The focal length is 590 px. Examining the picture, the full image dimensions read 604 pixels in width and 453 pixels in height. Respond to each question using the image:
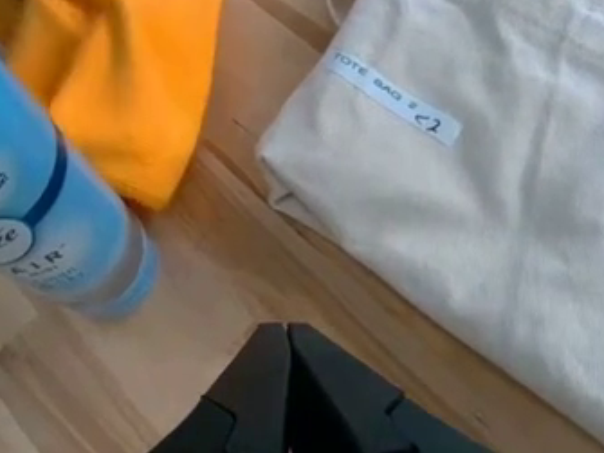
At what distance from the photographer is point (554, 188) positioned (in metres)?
0.28

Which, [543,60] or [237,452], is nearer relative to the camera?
[237,452]

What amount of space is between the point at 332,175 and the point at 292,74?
94 millimetres

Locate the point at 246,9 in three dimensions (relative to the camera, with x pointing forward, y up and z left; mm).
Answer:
(370, 136, 36)

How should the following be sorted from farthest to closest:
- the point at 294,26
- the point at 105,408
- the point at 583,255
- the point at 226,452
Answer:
the point at 294,26 > the point at 105,408 > the point at 583,255 > the point at 226,452

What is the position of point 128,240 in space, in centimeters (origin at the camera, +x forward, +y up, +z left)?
(26.2, -0.7, 8.0)

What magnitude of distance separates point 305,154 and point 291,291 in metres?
0.07

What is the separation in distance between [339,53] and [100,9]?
0.14 metres

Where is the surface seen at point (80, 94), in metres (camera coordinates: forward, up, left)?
(0.296, 0.069, 0.116)

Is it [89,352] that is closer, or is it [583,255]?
[583,255]

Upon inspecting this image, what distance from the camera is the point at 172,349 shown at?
0.30m

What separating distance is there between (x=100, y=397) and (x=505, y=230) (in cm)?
21.5

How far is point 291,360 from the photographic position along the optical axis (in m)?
0.09

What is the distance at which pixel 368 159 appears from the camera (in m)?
0.29

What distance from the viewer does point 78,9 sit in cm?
33.3

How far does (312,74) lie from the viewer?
0.30 meters

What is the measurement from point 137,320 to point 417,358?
0.14m

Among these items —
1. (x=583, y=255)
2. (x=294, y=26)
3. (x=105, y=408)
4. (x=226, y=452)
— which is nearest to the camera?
(x=226, y=452)

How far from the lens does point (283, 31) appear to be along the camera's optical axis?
36.2 cm

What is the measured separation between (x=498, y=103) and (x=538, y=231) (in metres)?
0.06

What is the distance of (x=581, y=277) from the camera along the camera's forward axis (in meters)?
0.26

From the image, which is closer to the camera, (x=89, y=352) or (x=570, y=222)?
(x=570, y=222)

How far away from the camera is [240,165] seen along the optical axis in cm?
33.2
